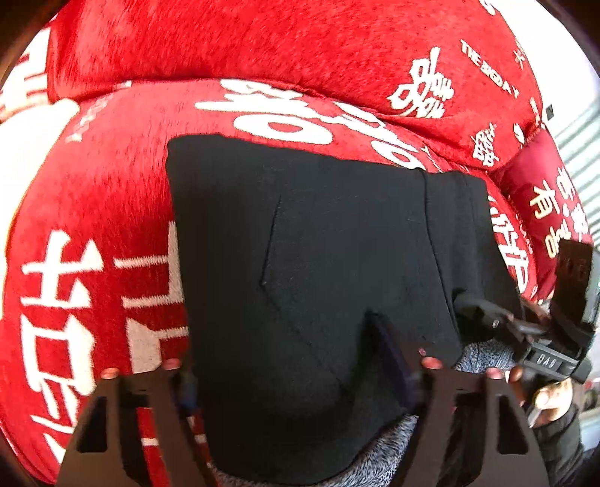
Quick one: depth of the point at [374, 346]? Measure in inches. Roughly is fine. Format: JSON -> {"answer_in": 4}
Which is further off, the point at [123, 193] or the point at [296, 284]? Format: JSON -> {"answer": "point at [123, 193]"}
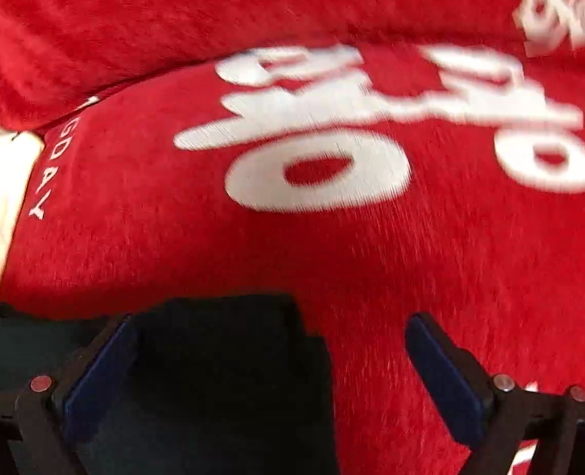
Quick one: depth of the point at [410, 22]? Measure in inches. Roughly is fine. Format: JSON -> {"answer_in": 9}
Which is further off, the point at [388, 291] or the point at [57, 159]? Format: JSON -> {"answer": "point at [57, 159]"}
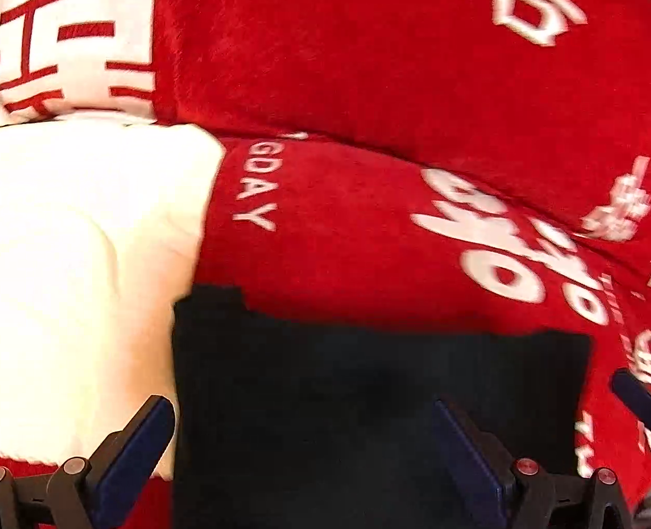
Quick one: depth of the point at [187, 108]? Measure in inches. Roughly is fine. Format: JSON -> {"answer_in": 12}
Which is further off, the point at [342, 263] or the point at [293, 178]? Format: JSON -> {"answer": "point at [293, 178]"}
